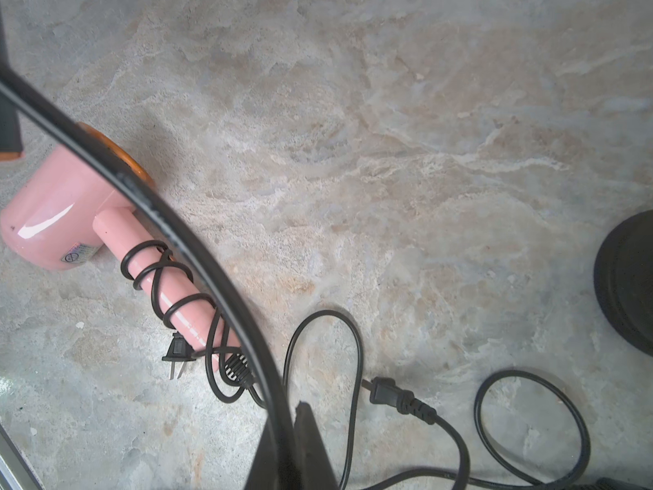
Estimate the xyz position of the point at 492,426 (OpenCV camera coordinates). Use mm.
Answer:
(135, 140, 242)

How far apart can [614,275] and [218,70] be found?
0.403m

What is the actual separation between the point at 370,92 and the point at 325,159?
0.259 ft

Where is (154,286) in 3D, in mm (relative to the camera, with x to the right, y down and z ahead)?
(-143, 32, 209)

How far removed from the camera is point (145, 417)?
238 mm

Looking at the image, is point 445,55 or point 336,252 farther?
point 445,55

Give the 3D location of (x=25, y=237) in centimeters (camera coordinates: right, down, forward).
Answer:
(-25.0, -0.7, 19.6)

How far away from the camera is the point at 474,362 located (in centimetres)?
25.0

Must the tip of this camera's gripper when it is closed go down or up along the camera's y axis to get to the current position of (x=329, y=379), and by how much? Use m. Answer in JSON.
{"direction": "down", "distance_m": 0.058}

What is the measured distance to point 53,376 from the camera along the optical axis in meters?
0.244

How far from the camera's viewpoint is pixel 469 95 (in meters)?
0.291

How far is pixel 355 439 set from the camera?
0.782 ft

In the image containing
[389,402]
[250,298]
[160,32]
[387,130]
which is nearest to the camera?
[389,402]

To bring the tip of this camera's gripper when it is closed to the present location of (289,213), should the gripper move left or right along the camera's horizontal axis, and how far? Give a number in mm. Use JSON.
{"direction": "left", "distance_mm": 25}

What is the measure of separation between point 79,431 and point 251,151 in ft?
1.042

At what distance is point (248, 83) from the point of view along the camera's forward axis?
29.6 cm

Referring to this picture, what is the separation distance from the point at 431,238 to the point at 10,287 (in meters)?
0.449

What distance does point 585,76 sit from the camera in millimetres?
293

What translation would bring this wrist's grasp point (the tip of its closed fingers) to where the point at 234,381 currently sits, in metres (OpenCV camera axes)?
(-0.065, 0.051, 0.124)

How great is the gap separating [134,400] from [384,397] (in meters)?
0.238

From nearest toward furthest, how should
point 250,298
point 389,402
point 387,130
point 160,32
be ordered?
point 389,402, point 250,298, point 387,130, point 160,32

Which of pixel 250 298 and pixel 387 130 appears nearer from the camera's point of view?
pixel 250 298

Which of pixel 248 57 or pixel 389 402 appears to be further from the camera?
pixel 248 57

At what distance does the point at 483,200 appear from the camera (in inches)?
10.77

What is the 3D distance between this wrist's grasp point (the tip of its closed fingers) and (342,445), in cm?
18.4

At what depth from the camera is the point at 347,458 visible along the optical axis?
0.767ft

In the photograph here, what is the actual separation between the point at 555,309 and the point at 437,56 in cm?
24.1
